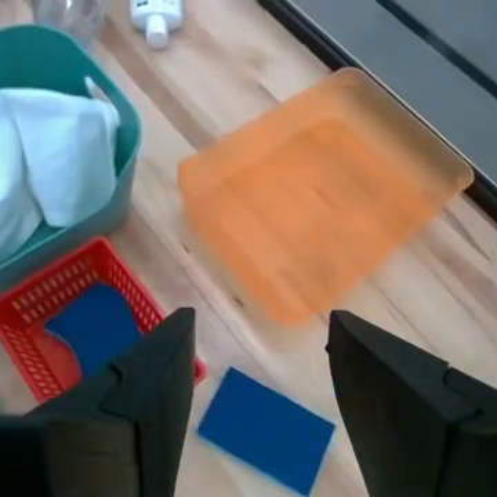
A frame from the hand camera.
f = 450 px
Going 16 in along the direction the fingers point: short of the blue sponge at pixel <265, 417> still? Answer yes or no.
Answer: No.
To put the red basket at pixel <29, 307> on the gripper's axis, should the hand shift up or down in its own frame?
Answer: It's down in the gripper's frame.
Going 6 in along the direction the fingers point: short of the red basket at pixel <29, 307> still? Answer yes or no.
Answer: Yes.
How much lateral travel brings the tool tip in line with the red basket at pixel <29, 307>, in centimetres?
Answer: 17.7 cm left.
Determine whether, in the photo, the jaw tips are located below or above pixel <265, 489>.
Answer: The jaw tips appear above pixel <265, 489> in the photo.
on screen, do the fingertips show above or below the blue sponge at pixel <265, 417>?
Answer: The fingertips appear above the blue sponge at pixel <265, 417> in the photo.
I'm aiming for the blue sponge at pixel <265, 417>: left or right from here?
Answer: I'm going with right.
